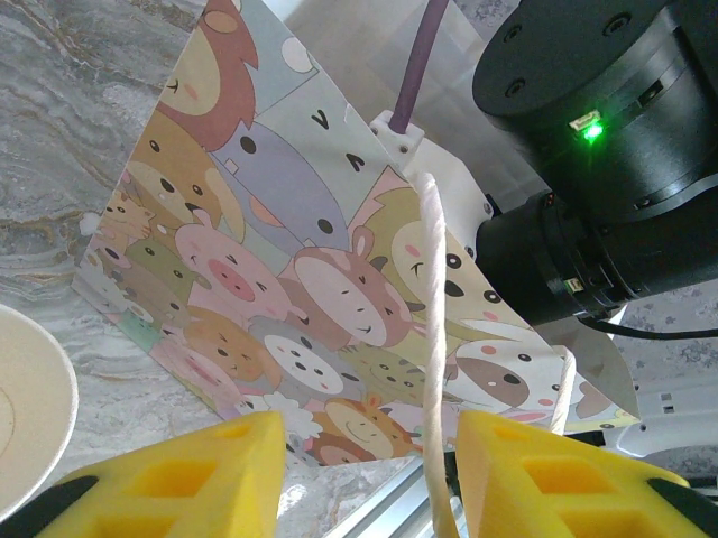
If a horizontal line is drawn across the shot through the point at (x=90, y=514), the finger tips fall above it.
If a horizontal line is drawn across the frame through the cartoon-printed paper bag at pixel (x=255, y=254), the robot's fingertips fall below it.
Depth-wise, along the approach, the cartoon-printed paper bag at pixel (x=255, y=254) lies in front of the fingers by 0.097m.
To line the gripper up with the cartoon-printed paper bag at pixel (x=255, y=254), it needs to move 0.047m left.
